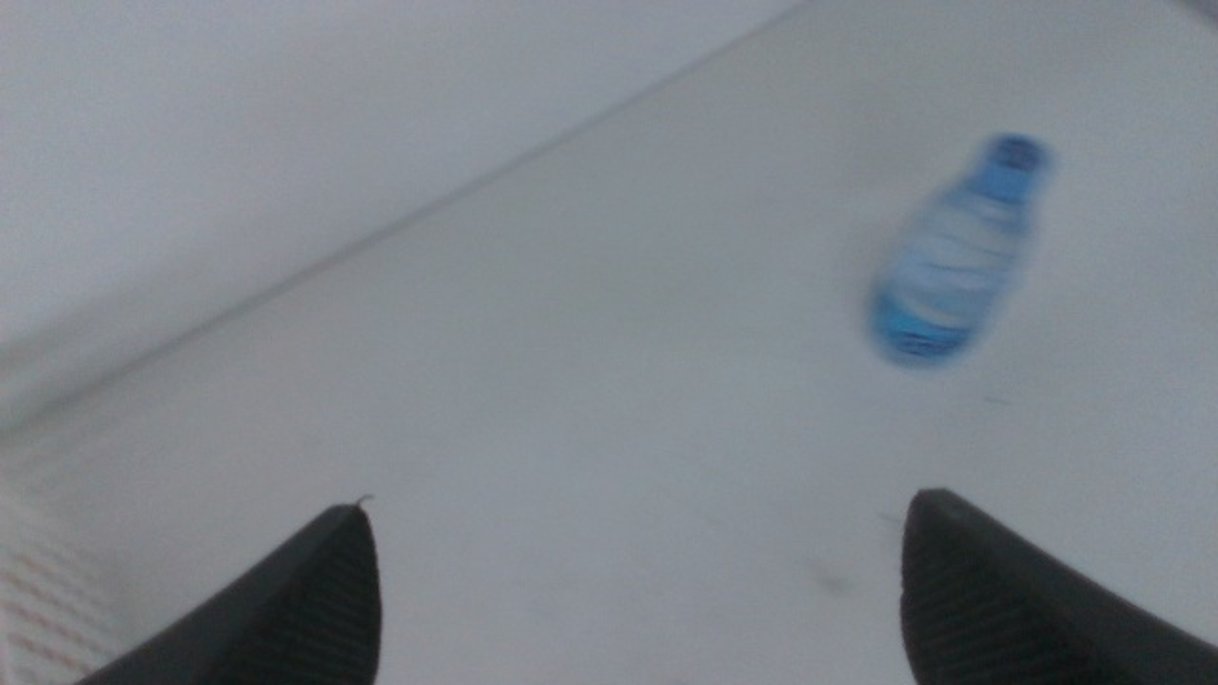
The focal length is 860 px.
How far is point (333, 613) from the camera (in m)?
0.102
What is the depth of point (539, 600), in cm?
46.9
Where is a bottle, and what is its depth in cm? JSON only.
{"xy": [944, 282], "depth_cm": 44.7}
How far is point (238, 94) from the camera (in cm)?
46.1
